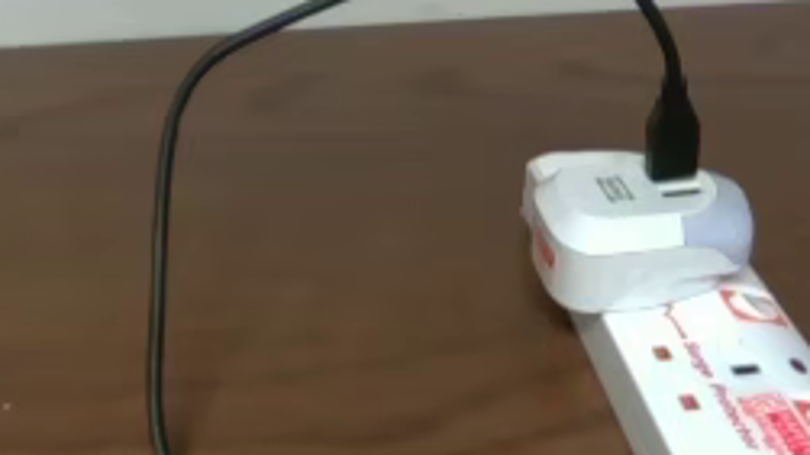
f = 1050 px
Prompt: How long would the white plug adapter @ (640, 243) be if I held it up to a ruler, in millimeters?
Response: The actual length of the white plug adapter @ (640, 243) is close to 73 millimeters.

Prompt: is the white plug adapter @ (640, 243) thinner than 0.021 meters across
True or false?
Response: False.

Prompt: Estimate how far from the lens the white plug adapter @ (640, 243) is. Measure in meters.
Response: From the viewpoint of this photo, the white plug adapter @ (640, 243) is 0.342 meters away.

